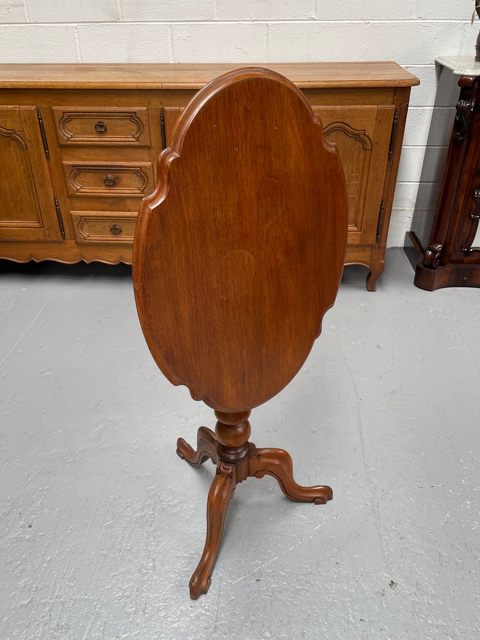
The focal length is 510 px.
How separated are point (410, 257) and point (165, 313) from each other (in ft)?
8.26

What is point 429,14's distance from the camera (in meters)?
2.75

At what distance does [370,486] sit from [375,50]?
240 centimetres

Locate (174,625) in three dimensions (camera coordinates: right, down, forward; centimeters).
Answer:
(-17, 78, 130)

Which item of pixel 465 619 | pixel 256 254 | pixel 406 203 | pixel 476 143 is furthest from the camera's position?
pixel 406 203

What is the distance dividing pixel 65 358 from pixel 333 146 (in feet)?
5.24

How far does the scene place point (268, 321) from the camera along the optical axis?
1.19 m

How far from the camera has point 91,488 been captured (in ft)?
5.51

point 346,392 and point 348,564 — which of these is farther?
point 346,392

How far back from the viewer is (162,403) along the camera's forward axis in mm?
2038

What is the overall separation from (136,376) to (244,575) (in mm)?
1001

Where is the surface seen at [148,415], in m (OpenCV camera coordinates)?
(-0.36, 0.37, 1.98)

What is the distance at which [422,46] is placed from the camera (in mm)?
2822

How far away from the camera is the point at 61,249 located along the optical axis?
2818 mm

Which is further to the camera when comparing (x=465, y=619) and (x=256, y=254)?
(x=465, y=619)

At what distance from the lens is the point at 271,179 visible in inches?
41.1

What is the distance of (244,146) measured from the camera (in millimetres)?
978

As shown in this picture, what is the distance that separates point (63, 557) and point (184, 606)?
391mm

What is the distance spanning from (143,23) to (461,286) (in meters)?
2.32

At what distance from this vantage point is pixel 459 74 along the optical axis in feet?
7.60

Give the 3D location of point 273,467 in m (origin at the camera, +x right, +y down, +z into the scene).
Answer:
(0.10, 0.44, 1.52)

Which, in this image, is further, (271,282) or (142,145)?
(142,145)

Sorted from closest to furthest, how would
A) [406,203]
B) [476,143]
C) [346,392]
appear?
1. [346,392]
2. [476,143]
3. [406,203]
